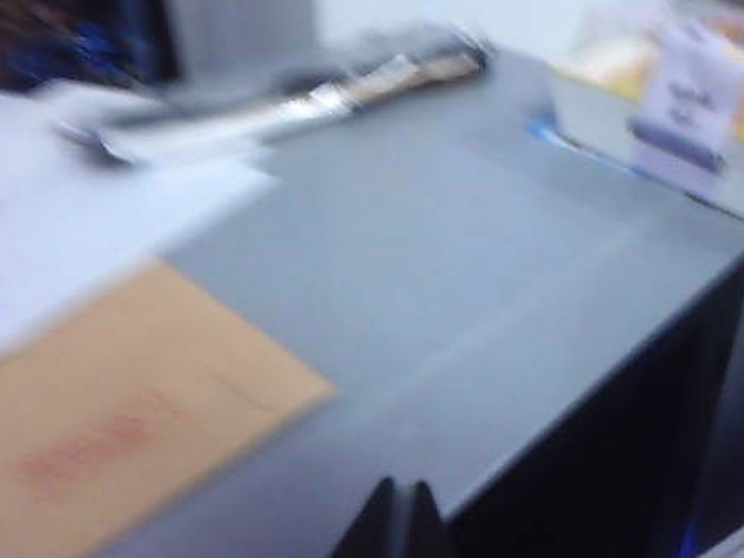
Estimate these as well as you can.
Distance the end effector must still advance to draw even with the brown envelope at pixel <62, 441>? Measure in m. 0.068
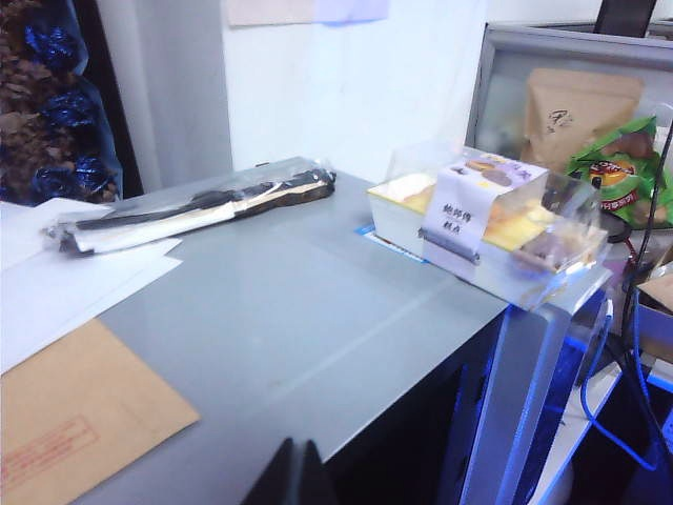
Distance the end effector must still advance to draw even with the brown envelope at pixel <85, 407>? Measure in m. 0.074
